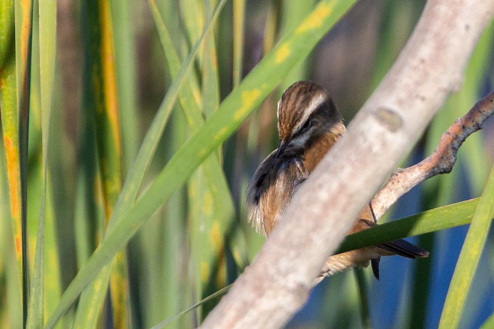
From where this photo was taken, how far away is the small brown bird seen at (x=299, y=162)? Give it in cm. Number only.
29.3
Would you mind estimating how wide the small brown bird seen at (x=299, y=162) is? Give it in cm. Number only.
4.7
